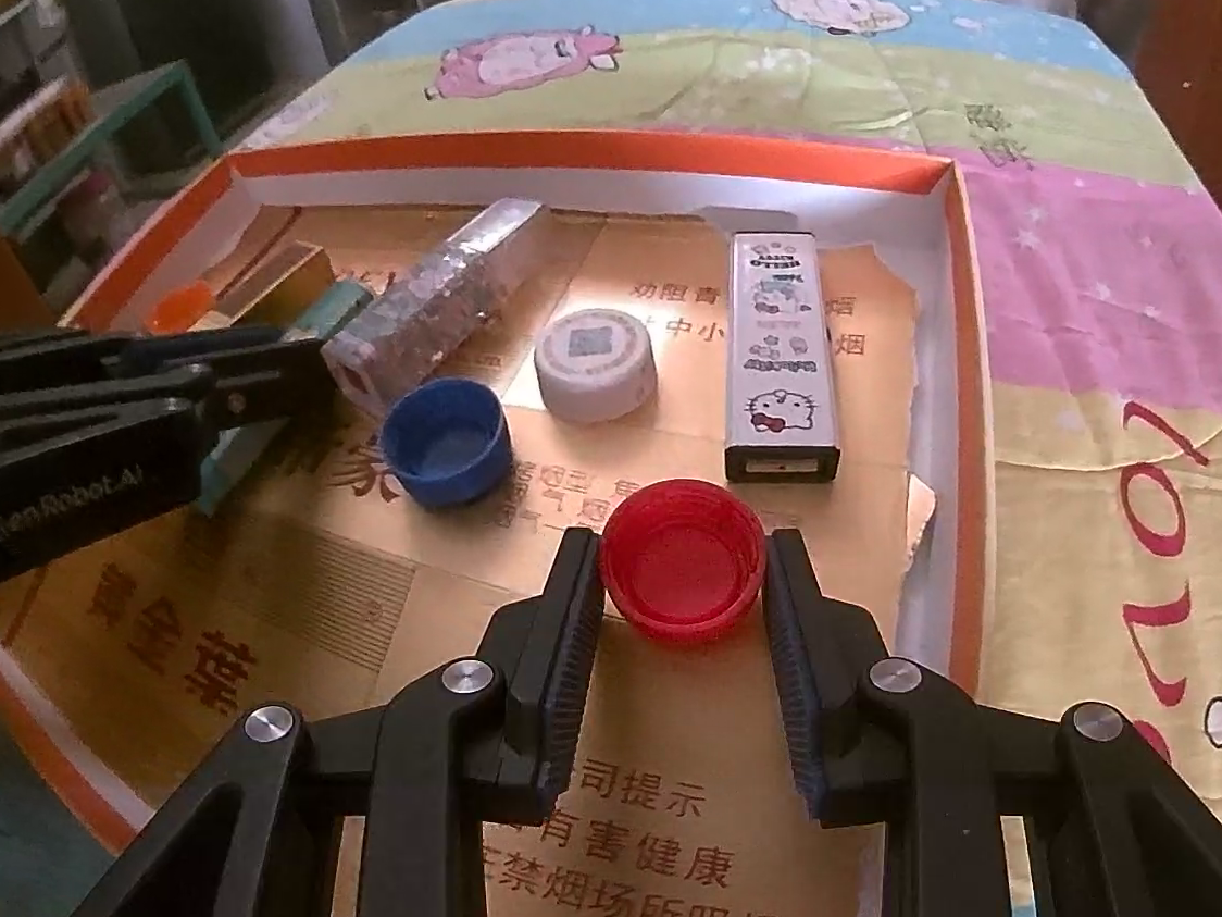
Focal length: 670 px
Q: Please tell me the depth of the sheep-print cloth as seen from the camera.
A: 12.6 cm
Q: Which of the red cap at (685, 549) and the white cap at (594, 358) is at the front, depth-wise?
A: The red cap
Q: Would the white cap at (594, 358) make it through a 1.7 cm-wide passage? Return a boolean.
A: False
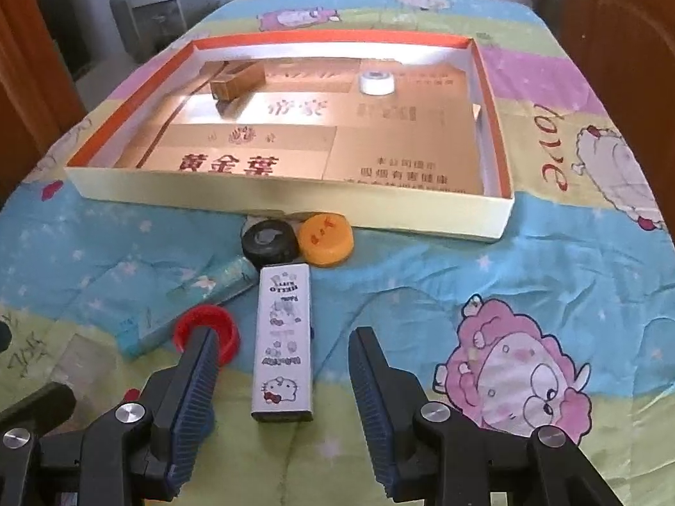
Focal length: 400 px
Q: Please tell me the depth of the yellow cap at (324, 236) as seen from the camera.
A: 20.7 cm
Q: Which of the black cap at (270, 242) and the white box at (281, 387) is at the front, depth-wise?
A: The white box
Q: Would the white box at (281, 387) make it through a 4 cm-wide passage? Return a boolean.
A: True
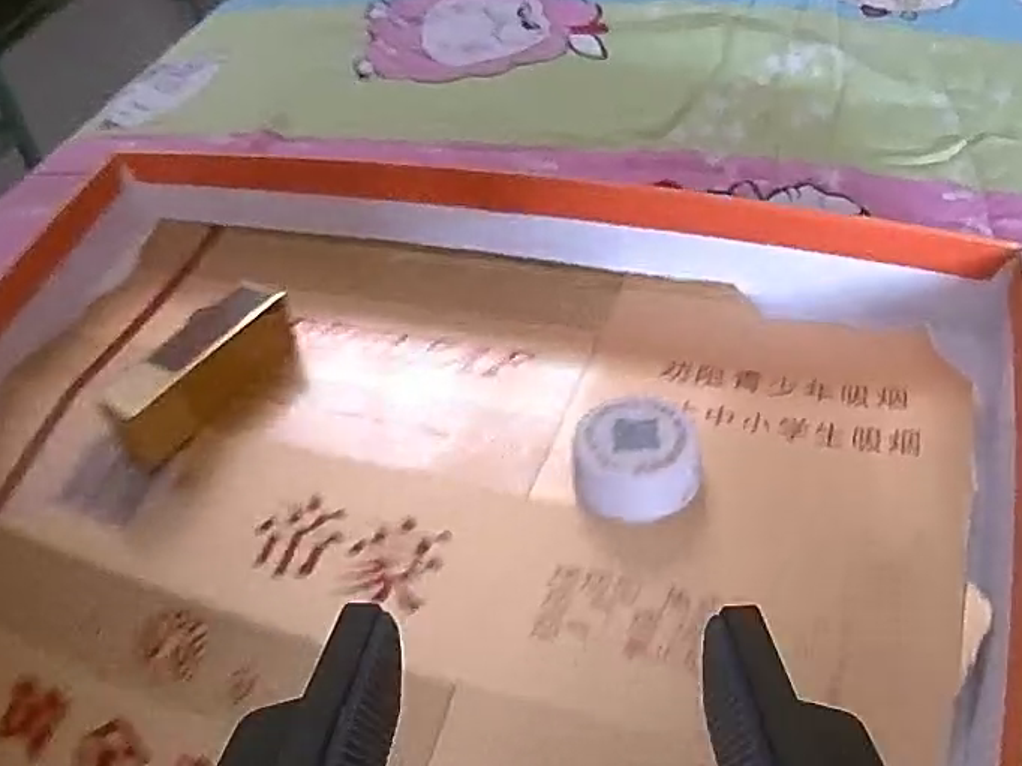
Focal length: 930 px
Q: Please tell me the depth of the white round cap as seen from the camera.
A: 20.9 cm
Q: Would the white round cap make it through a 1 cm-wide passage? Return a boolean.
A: False
